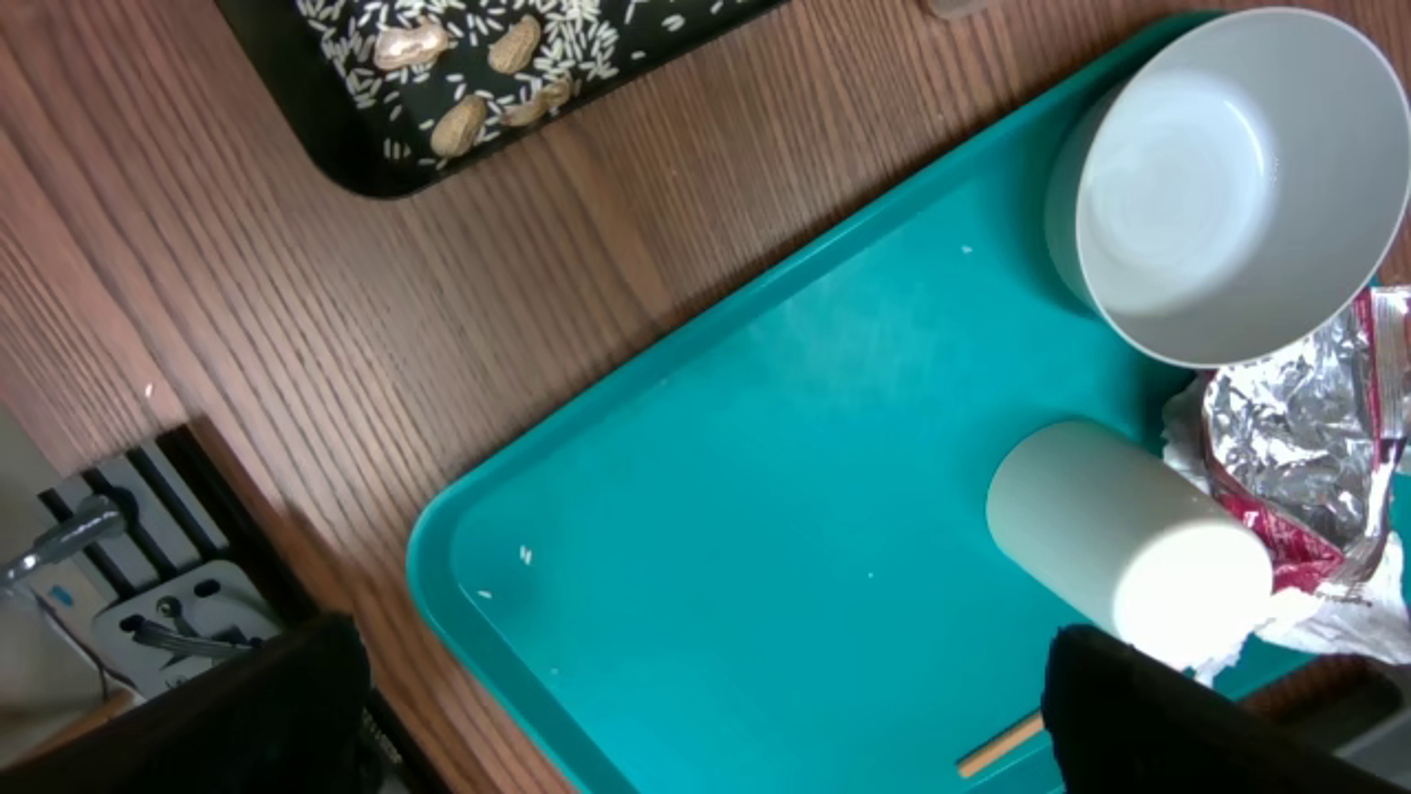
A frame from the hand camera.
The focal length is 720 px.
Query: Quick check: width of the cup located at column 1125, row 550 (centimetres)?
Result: 6.2 cm
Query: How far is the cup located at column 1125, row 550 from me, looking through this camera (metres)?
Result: 0.245 m
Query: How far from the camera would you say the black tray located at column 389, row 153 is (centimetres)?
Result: 26.8 cm
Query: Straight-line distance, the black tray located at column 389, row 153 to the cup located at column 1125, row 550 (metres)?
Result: 0.302 m
